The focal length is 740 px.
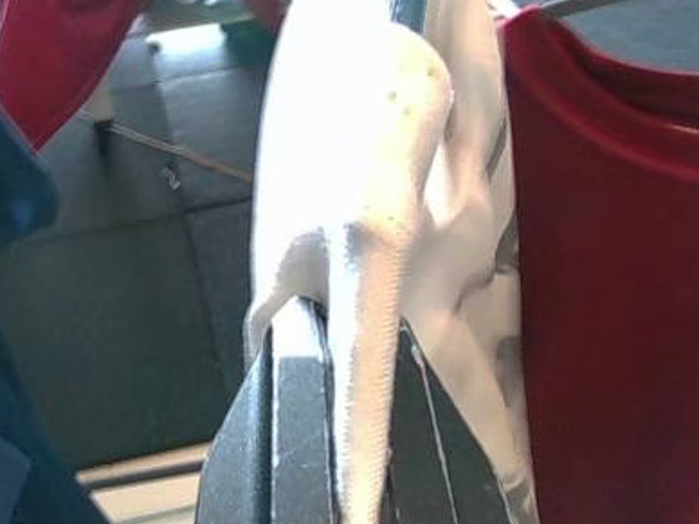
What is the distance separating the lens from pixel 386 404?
7.7cm

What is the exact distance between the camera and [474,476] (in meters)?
0.075

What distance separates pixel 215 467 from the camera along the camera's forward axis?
7.4cm

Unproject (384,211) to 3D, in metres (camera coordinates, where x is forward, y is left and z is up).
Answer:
(0.080, -0.004, 0.006)

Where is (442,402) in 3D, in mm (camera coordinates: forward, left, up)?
(81, -10, -15)

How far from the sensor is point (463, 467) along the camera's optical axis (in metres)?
0.075

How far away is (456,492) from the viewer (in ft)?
0.239

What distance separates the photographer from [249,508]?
70mm

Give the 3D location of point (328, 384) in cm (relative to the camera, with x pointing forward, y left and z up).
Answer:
(7.9, 0.2, -1.3)

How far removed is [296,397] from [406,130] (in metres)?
0.035

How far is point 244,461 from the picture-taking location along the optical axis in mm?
74

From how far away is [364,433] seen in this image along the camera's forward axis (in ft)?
0.243

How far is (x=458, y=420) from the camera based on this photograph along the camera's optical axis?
0.261ft
